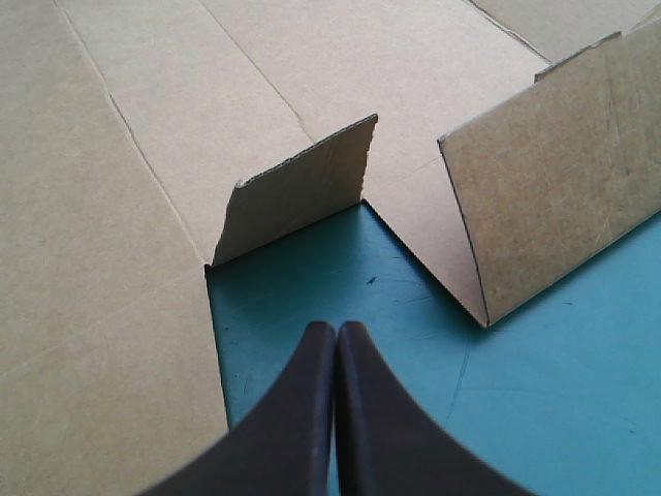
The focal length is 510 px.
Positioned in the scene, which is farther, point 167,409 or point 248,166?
point 248,166

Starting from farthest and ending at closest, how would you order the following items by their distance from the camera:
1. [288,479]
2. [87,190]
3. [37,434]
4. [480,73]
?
1. [480,73]
2. [87,190]
3. [37,434]
4. [288,479]

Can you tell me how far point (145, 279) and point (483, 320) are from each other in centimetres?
18.0

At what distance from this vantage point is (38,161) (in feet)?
1.041

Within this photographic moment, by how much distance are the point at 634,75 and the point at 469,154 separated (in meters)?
0.103

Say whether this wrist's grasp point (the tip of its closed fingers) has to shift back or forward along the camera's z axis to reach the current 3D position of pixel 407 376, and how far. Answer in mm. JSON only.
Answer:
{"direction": "forward", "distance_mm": 127}

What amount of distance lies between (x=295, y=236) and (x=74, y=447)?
14.7 centimetres

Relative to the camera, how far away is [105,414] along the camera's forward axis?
0.238m

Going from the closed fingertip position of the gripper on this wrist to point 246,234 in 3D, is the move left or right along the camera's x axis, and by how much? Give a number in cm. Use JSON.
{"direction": "left", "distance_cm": 4.3}

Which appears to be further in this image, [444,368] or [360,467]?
[444,368]

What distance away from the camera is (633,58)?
0.247 metres

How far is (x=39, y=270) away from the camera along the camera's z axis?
0.910ft

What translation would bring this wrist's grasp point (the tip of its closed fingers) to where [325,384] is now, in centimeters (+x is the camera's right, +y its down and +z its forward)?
(-0.2, -0.4, -3.2)

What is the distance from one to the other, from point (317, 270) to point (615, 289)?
15.9cm

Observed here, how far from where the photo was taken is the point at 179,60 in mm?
373

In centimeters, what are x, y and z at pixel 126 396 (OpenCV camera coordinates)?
(-9.6, 8.1, 24.3)

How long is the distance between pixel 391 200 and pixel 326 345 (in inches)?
8.22

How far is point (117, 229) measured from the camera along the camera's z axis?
29.2 cm

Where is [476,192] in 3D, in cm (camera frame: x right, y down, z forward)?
(6.4, -1.4, 22.2)

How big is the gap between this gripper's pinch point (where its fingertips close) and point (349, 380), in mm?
31

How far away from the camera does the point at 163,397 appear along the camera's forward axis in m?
0.242

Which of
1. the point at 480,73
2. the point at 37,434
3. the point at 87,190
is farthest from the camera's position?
the point at 480,73

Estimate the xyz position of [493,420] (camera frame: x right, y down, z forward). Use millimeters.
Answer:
(76, 91, 238)

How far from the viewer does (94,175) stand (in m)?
0.313

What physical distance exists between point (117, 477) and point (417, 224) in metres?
0.195

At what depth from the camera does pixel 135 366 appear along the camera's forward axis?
25.0cm

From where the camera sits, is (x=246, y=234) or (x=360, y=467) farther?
(x=246, y=234)
